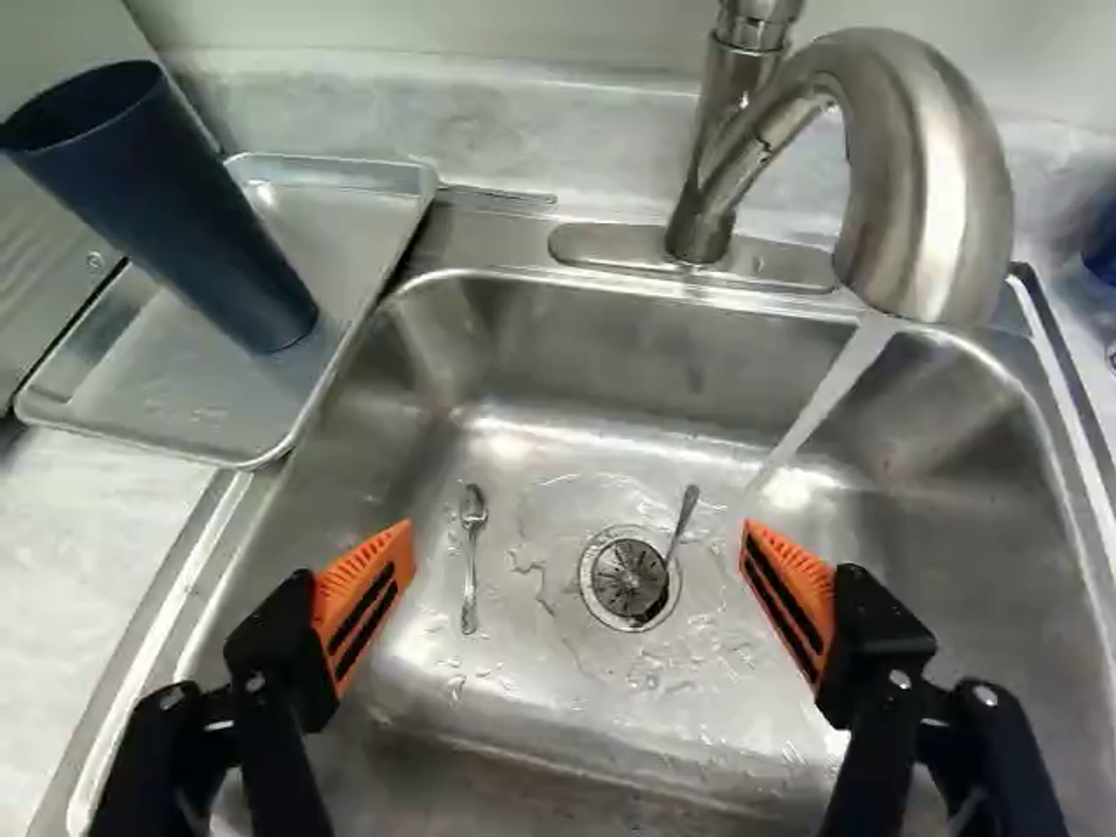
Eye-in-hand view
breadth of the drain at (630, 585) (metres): 0.106
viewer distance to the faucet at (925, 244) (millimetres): 125
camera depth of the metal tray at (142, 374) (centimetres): 31.7
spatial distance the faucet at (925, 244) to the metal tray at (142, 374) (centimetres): 48.5
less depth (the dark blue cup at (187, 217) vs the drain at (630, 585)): dark blue cup
